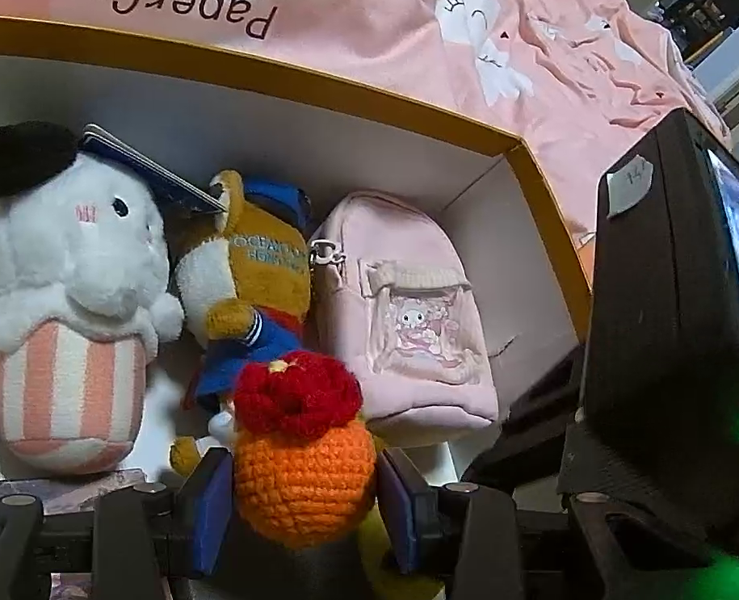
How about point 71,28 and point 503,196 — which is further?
point 503,196

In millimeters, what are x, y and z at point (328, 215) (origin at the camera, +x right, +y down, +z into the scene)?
(-20, -41, 287)

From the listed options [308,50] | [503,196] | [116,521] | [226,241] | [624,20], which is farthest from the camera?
[624,20]

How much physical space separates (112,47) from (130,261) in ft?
0.231

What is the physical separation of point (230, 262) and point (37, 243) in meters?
0.069

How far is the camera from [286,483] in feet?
0.416

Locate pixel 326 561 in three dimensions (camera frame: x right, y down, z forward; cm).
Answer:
(-1.5, 9.8, 21.0)

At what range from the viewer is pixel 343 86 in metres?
0.219

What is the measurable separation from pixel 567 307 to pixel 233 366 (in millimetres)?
150

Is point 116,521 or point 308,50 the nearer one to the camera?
point 116,521

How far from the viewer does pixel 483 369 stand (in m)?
0.272

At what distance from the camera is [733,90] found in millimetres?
2643

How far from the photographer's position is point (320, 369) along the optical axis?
13.4 centimetres

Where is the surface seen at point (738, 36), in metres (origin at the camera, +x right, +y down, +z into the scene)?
(2.076, -1.442, 2.620)

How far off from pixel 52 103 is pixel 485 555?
7.34 inches

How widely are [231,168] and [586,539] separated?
20.1cm

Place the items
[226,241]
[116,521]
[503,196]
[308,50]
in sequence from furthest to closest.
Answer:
[308,50], [503,196], [226,241], [116,521]

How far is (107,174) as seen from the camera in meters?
0.182

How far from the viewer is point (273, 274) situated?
0.216 meters

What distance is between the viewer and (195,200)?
207 millimetres

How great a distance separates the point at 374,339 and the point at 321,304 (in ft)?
0.087

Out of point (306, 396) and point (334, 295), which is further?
point (334, 295)

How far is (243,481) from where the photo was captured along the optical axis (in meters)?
0.131
